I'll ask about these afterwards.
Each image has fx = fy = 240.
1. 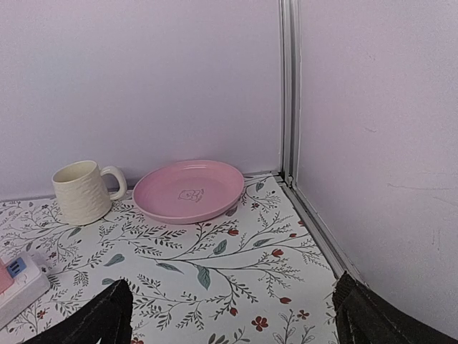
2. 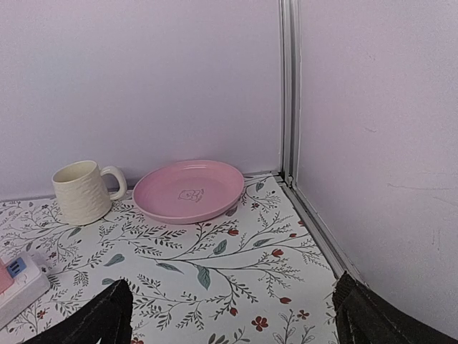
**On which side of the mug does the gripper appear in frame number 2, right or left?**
right

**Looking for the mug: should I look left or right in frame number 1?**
left

